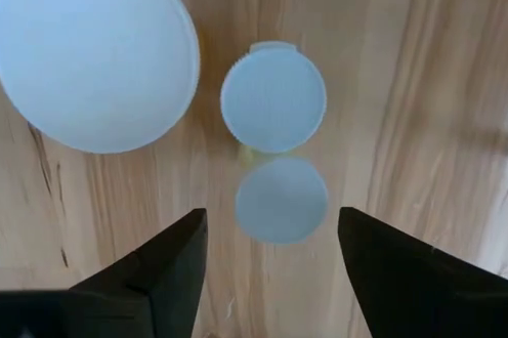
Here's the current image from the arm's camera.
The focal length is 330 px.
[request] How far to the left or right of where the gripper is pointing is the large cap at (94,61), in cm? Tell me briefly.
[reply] My estimate is 4.4 cm left.
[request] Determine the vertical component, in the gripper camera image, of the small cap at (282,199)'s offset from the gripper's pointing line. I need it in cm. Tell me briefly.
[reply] The small cap at (282,199) is 1.5 cm up.
